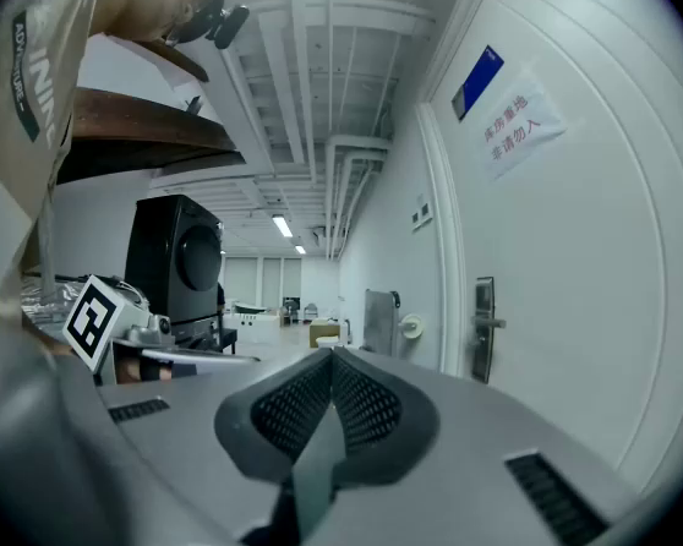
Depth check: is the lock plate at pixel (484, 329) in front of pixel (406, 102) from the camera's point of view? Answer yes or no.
yes
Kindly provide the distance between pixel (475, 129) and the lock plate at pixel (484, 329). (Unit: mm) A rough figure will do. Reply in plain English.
The vector from pixel (475, 129) to the lock plate at pixel (484, 329) has a length of 665 mm.
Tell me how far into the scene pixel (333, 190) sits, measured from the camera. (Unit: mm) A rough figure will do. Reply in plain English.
From where the picture was taken, pixel (333, 190) is about 2016 mm away.
